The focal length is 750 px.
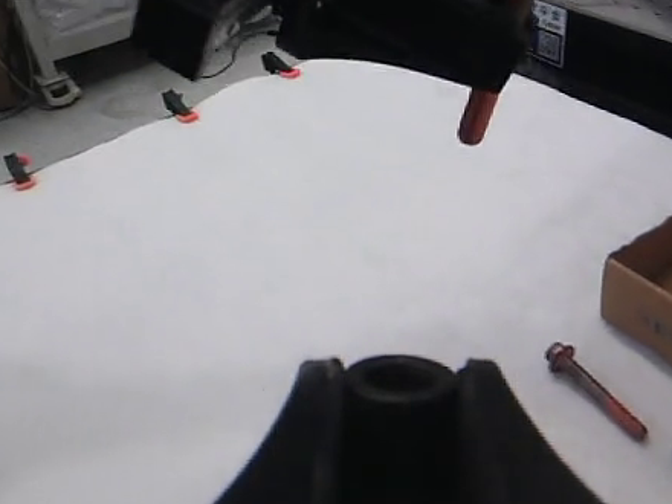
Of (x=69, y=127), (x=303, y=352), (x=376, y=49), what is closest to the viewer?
(x=376, y=49)

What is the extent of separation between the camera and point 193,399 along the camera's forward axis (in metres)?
0.50

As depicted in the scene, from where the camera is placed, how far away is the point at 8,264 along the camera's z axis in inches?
24.75

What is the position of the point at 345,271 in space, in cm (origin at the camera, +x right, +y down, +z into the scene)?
(0.8, 1.4, 57.5)

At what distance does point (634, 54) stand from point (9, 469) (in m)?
0.63

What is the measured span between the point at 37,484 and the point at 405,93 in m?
0.48

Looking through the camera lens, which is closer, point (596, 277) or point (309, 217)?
point (596, 277)

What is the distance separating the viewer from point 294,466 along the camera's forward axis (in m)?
0.08

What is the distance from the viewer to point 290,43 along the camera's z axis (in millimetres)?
249

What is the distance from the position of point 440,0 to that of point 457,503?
0.549 feet

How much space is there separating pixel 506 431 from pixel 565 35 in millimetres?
771

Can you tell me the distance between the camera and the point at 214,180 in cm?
68.4

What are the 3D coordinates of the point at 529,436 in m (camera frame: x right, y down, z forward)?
(0.022, 0.021, 0.087)

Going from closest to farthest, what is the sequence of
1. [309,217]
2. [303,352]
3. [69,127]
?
[303,352]
[309,217]
[69,127]

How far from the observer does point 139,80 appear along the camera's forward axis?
249.5 cm

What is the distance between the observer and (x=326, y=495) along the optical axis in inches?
3.04

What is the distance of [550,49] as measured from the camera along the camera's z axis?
0.81m

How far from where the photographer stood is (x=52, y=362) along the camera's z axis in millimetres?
542

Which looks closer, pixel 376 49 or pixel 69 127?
pixel 376 49

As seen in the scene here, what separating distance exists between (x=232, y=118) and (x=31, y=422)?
1.193 feet

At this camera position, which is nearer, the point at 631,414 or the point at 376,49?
the point at 376,49

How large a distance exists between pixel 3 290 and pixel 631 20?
0.61 m

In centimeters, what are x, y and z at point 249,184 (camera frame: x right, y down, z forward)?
(-7.7, -6.1, 67.3)
